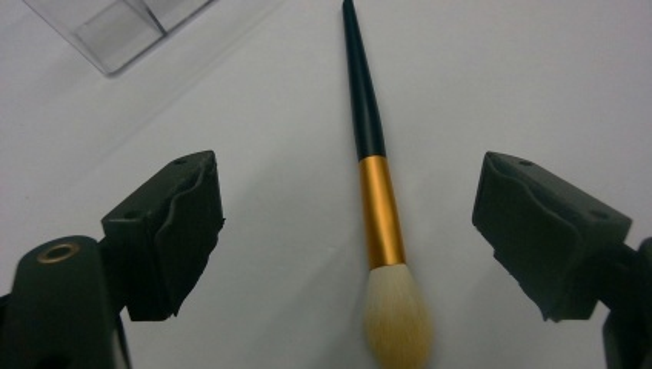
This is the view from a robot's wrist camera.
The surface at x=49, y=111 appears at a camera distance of 192 millimetres.
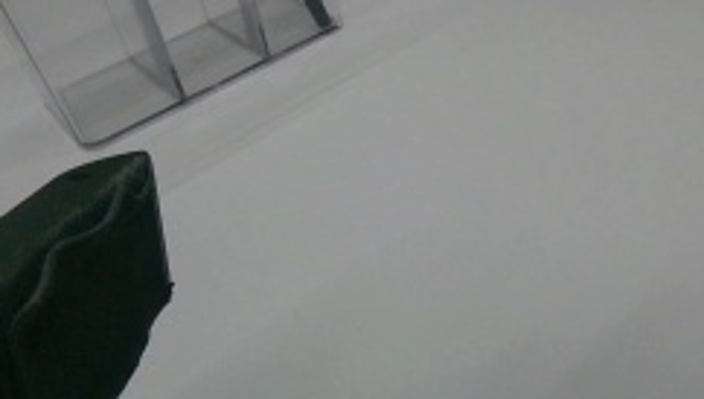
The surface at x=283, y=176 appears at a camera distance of 225 millimetres.
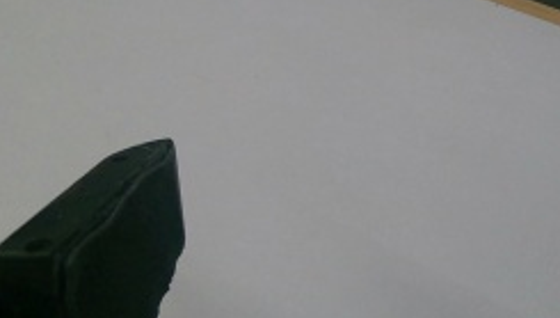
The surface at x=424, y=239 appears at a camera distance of 200 millimetres.
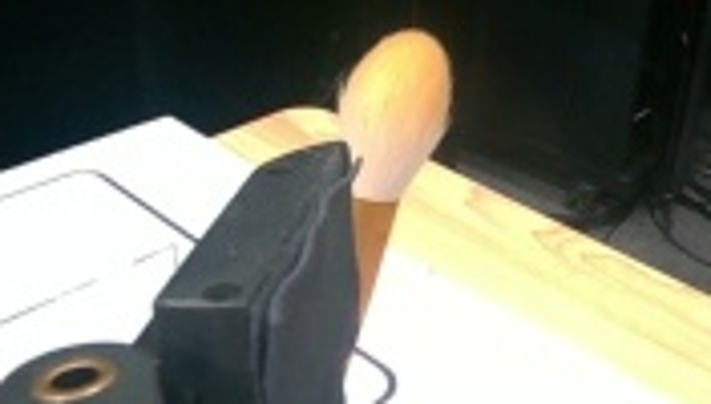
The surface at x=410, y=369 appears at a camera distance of 347 millimetres.
